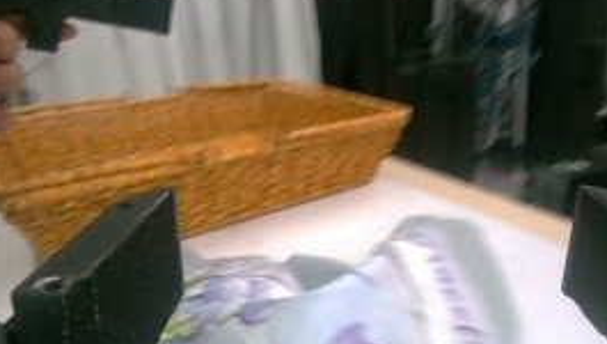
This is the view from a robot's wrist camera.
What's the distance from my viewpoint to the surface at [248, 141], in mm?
760 millimetres
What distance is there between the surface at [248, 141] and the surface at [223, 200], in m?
0.302 metres
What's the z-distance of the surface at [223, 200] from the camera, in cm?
46.7 centimetres
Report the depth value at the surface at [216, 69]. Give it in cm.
196.6 centimetres
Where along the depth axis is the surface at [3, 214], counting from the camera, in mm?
360 millimetres
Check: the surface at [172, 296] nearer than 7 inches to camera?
yes
